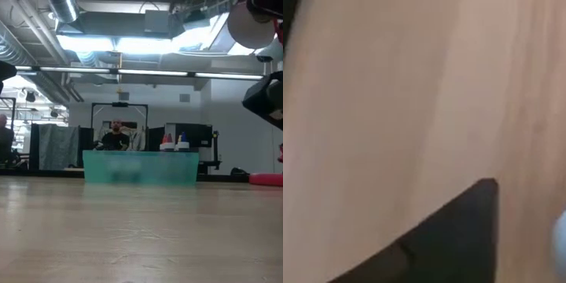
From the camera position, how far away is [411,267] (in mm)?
69

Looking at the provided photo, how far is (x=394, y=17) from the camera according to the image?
0.14 m

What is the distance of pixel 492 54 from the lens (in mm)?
126

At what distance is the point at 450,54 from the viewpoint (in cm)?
13.0

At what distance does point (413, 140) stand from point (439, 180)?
0.49 inches

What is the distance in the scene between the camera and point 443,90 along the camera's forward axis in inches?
5.10

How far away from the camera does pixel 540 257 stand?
11.6 cm

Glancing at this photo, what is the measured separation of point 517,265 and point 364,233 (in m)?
0.04

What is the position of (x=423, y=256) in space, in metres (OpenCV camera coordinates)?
(0.000, 0.016, 0.071)

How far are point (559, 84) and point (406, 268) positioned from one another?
7.0 centimetres

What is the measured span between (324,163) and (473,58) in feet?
0.16

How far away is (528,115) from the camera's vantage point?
12.1 cm

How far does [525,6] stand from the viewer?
12.5 centimetres

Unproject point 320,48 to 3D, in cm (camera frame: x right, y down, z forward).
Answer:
(-2.7, -2.6, 14.3)

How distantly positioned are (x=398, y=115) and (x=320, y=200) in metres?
0.03

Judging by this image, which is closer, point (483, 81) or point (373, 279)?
point (373, 279)

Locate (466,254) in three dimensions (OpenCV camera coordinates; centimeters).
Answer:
(0.7, 1.7, 7.6)

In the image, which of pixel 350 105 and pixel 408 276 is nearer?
pixel 408 276

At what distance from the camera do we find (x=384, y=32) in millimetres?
137
